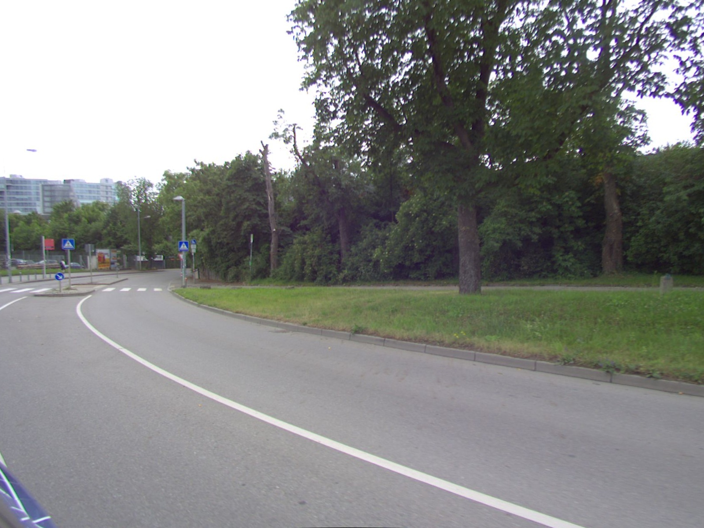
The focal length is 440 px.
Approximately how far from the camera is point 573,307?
27.3 feet

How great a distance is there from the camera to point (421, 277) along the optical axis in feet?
75.9

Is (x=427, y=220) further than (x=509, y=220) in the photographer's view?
Yes

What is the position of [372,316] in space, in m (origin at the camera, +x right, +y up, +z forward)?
(0.50, -1.24, 10.78)

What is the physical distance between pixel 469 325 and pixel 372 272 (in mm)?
15928

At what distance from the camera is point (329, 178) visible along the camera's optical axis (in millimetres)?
24510

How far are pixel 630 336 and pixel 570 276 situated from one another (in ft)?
46.0

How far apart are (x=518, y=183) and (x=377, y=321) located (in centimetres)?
556

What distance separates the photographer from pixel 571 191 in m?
22.3

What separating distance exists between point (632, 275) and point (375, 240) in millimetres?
12592

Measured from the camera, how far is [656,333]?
6839mm

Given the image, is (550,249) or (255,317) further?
(550,249)

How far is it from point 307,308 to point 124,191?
208 ft

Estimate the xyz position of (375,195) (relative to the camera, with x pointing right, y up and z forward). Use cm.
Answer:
(156, 439, 2890)

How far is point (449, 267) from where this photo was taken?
24.1m

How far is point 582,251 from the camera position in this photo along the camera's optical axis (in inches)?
813

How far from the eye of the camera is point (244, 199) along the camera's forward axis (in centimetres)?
3083

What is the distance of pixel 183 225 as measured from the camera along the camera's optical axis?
40.5 m

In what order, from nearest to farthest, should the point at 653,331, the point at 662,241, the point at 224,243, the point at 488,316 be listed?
the point at 653,331
the point at 488,316
the point at 662,241
the point at 224,243

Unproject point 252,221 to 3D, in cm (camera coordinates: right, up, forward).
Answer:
(-686, 281, 3032)

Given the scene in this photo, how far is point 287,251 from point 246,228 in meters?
3.20

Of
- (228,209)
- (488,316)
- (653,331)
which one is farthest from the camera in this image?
(228,209)

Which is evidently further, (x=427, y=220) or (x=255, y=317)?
(x=427, y=220)
